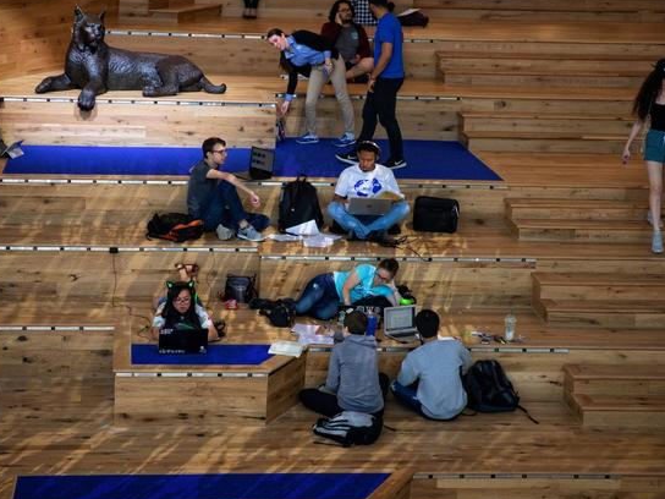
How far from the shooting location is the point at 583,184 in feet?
37.1

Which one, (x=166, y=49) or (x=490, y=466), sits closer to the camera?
(x=490, y=466)

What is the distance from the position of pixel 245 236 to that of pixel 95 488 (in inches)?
117

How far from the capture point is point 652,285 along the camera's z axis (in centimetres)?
1029

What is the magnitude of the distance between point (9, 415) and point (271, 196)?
3.02 metres

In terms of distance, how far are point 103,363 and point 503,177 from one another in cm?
388

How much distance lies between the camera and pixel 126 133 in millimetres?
11782

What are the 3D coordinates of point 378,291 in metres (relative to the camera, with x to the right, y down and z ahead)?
(0.34, 0.31, 9.74)

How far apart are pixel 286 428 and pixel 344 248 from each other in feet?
6.19

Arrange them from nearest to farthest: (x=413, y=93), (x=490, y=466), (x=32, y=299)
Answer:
(x=490, y=466), (x=32, y=299), (x=413, y=93)

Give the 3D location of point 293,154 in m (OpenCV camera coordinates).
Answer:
(-0.35, -0.86, 11.88)

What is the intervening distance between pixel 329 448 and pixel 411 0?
783cm

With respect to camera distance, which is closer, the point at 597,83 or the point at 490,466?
the point at 490,466

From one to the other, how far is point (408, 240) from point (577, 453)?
2.50 metres

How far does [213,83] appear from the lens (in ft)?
41.9

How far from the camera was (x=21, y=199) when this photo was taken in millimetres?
10613

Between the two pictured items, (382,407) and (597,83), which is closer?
(382,407)

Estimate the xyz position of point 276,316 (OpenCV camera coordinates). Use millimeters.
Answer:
(-414, 496, 9746)

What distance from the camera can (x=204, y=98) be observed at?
12.0 metres

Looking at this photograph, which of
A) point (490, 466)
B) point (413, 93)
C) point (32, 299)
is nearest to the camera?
point (490, 466)

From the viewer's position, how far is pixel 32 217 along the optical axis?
10654 millimetres

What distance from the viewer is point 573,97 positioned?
12.9m

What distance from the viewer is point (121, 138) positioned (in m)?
11.8
